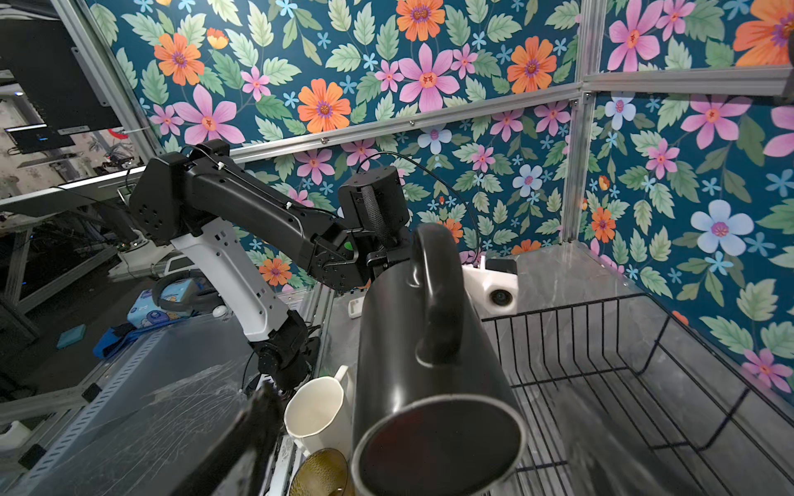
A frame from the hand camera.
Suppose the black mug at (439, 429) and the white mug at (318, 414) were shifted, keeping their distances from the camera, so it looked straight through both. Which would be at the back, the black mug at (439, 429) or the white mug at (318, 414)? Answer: the white mug
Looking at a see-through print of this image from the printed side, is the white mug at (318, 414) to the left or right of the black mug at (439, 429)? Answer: left
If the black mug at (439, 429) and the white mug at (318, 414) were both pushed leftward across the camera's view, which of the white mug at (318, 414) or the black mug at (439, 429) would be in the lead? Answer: the white mug
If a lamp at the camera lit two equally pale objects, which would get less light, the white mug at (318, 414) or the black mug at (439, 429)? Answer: the white mug
